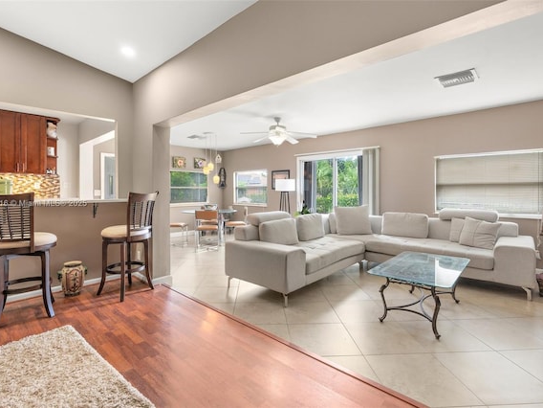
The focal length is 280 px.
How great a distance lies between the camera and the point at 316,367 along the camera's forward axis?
1873mm

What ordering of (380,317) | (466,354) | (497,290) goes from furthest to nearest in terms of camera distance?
(497,290), (380,317), (466,354)

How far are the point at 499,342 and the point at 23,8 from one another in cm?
495

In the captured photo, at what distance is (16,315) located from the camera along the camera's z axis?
2623 millimetres

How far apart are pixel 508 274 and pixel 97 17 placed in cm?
503

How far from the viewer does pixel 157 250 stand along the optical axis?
3.54 meters

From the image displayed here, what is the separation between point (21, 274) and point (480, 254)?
5.33 meters

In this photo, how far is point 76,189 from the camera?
213 inches

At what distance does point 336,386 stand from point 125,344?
1.58m

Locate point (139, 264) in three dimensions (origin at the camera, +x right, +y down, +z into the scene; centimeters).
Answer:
(-171, 78, 357)

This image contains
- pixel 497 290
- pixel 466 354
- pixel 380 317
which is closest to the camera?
pixel 466 354

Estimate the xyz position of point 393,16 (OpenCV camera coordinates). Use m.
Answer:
(0.67, -1.02, 1.52)

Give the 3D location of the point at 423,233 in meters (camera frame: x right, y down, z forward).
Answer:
(2.47, 0.47, 4.49)

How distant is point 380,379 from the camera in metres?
1.78

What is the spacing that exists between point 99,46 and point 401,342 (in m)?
4.03

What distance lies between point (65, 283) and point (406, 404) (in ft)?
11.1

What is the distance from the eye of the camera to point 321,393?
63.7 inches

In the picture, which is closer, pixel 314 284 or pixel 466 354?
pixel 466 354

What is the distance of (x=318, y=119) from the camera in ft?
16.4

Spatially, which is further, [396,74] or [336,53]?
[396,74]

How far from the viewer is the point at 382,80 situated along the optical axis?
3295 mm

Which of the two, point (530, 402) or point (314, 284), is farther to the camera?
point (314, 284)

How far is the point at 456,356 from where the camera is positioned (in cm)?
205
